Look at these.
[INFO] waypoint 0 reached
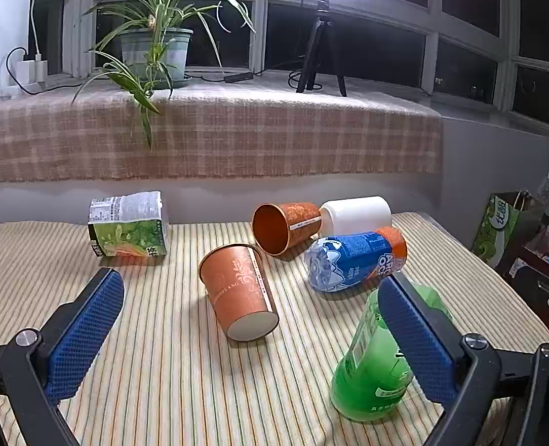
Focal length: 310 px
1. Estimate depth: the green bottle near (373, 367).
195 mm.
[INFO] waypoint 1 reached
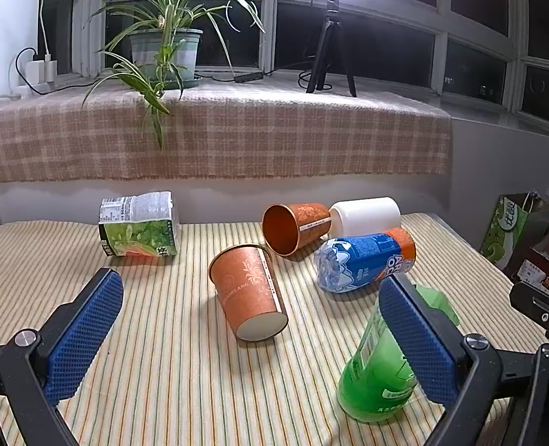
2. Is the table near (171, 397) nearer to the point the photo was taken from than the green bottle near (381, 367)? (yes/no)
No.
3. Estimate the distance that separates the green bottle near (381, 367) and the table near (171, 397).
175 mm.
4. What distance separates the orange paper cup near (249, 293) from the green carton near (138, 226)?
168 mm.
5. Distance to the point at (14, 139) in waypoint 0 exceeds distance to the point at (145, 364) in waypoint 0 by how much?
118 mm.
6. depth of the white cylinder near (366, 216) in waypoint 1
432 mm.
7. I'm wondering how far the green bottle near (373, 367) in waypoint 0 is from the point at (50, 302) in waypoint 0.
340 mm.
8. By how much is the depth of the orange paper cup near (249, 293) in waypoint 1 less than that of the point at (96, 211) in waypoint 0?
54 mm.
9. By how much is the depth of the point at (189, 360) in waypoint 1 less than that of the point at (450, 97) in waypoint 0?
1131 mm.
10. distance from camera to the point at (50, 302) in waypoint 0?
288 mm.
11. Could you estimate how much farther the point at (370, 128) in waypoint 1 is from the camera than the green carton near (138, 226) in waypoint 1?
172 mm.
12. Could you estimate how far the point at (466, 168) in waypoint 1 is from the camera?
640 mm.
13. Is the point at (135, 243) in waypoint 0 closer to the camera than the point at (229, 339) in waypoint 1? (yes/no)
No.
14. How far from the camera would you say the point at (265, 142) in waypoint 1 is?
495 mm.
